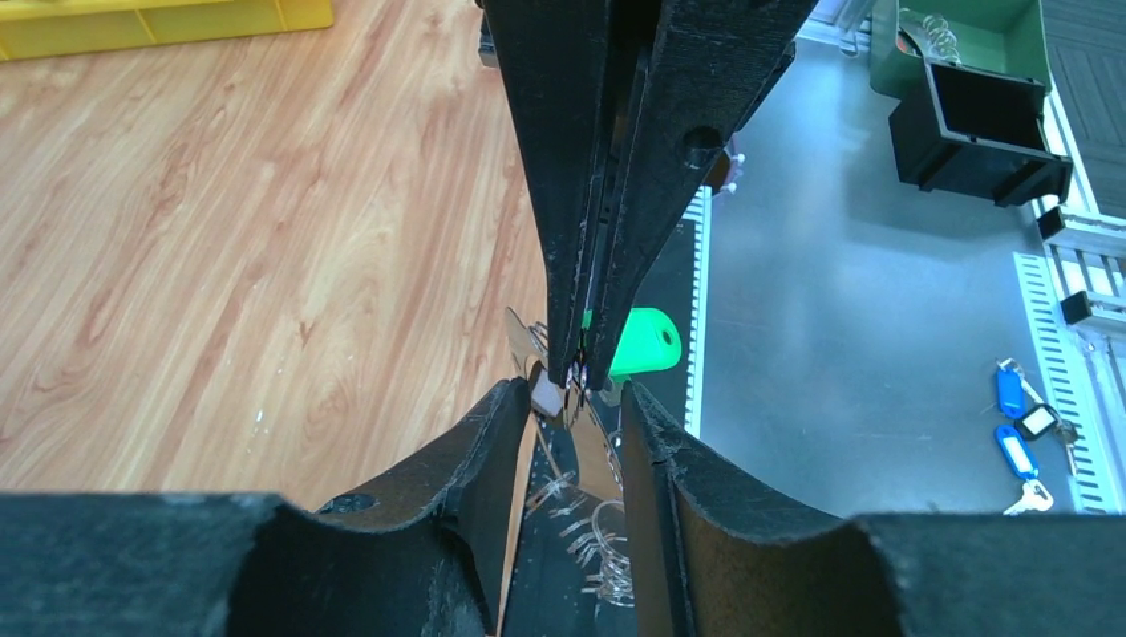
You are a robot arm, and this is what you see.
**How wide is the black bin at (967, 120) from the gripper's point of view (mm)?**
168 mm

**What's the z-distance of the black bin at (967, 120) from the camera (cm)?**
65.7 cm

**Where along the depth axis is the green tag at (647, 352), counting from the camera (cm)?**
18.7 cm

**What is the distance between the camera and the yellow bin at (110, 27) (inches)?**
21.5 in

